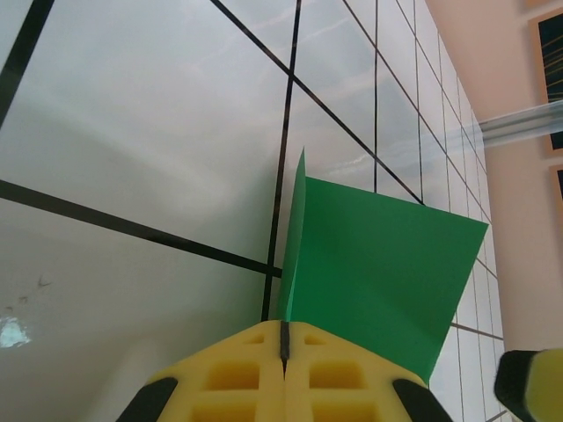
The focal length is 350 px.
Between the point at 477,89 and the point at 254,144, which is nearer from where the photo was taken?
the point at 254,144

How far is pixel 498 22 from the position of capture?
48.8cm

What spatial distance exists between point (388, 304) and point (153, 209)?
8.8 cm

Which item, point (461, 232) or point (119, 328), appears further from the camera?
point (461, 232)

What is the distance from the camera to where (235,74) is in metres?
0.144

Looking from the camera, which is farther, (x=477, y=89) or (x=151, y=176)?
(x=477, y=89)

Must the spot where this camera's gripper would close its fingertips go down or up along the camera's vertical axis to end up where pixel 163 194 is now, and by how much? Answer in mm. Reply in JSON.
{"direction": "up", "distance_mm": 40}

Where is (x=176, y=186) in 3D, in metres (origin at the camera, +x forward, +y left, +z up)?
(0.114, 0.034, 0.009)

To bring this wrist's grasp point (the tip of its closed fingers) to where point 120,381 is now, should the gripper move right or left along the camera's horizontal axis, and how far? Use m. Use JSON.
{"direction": "left", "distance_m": 0.044}

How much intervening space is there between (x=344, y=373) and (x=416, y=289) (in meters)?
0.064

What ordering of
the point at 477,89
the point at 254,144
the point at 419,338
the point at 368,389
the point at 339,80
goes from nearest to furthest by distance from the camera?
the point at 368,389
the point at 419,338
the point at 254,144
the point at 339,80
the point at 477,89

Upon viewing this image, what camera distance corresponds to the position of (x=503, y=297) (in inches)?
23.72

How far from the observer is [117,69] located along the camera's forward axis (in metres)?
0.104

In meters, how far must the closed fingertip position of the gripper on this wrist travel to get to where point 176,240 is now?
0.047

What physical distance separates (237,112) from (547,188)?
702 millimetres

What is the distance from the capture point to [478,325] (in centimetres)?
43.8

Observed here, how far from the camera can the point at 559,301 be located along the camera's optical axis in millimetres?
562

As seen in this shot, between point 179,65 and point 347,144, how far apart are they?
123 millimetres

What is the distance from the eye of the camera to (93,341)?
8.8cm

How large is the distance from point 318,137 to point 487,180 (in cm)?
63.5

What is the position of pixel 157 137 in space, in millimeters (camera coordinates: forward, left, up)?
(111, 39, 24)

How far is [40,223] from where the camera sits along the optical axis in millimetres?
83

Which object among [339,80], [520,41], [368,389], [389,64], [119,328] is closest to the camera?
[368,389]

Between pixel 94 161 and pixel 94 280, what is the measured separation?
0.106ft

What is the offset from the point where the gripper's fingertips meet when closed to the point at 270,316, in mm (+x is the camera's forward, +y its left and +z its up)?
(47, 5, -8)

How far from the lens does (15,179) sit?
8.0 cm

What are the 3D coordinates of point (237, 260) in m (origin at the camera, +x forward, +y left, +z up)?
(0.131, 0.016, -0.018)
